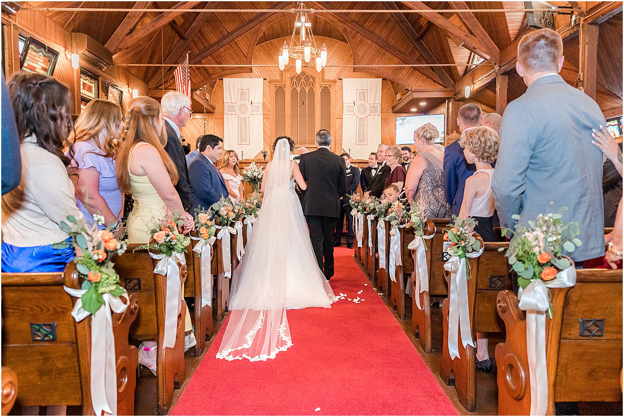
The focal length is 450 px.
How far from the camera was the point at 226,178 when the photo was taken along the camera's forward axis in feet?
20.7

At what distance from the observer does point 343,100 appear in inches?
527

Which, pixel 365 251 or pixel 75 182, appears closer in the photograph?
pixel 75 182

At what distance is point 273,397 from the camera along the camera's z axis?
264 cm

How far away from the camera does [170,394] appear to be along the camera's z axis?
2605 mm

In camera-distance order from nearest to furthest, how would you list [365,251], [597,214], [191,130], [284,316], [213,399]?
1. [597,214]
2. [213,399]
3. [284,316]
4. [365,251]
5. [191,130]

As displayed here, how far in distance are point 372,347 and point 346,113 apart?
35.1 feet

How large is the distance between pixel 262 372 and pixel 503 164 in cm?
200

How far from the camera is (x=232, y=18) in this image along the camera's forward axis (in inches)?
514

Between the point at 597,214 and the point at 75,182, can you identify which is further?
the point at 75,182

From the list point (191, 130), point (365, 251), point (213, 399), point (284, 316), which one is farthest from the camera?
point (191, 130)

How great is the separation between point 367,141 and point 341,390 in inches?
449

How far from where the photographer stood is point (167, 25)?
11867mm

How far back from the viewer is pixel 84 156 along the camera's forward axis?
2.84m

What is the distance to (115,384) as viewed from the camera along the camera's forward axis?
6.21 feet

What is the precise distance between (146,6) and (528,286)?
362 inches

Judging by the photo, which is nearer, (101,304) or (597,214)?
(101,304)

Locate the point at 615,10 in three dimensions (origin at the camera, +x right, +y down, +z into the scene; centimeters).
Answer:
(412, -269, 613)

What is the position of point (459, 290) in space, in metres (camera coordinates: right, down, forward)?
(0.86, 0.48, 2.63)

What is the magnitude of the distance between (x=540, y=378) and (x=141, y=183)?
2.42m

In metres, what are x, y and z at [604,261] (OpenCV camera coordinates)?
(1.52, 0.28, 2.35)

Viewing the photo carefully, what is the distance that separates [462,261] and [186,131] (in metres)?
14.2

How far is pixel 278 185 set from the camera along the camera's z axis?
510 cm
